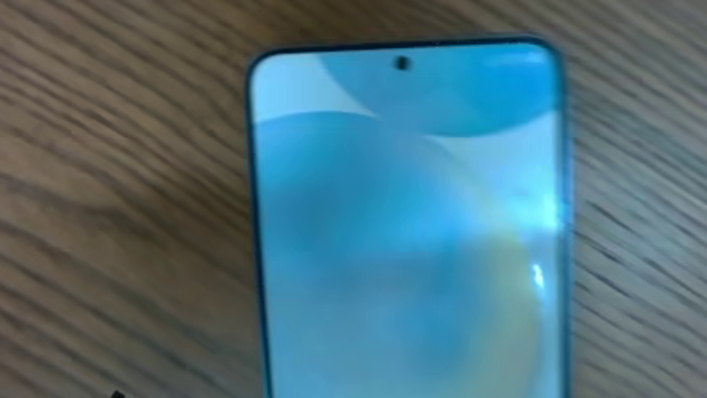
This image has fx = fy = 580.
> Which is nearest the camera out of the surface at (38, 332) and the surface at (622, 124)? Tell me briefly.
Pretty sure it's the surface at (622, 124).
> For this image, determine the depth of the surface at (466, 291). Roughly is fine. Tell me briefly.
Its depth is about 5 in.
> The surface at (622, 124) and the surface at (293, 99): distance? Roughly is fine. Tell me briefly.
Looks like 3 in.
